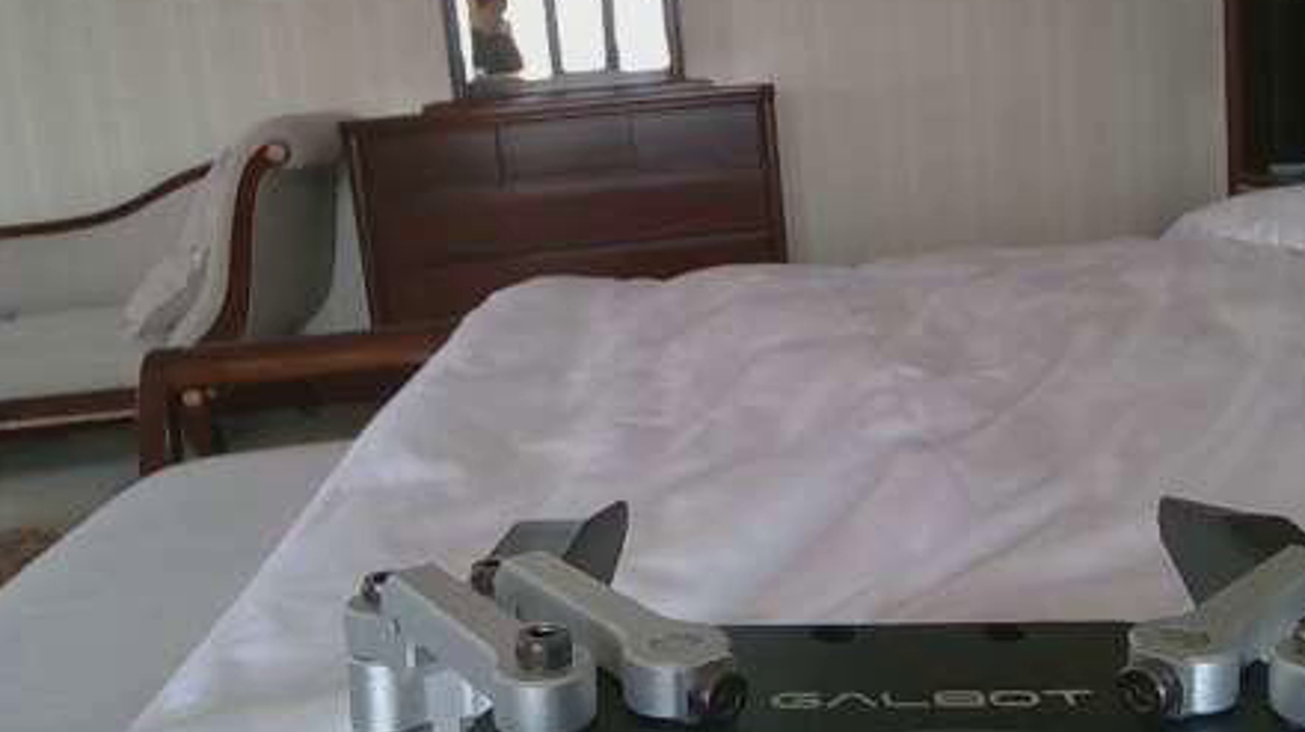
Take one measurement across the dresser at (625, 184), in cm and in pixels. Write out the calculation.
True span: about 113.7 cm
Opposite edges: (360, 223), (777, 163)
Span in pixels = sqrt((777 - 360)^2 + (223 - 163)^2) = 421 px
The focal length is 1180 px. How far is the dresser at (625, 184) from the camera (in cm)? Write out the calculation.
Distance from the camera = focal length * true span / span in pixels = 1180 * 113.7 / 421 = 318.7 cm
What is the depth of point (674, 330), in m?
1.370
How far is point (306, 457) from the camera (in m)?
1.599
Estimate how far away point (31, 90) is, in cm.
339.6
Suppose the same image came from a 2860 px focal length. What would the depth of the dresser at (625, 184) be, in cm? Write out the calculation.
Distance from the camera = focal length * true span / span in pixels = 2860 * 113.7 / 421 = 772.4 cm
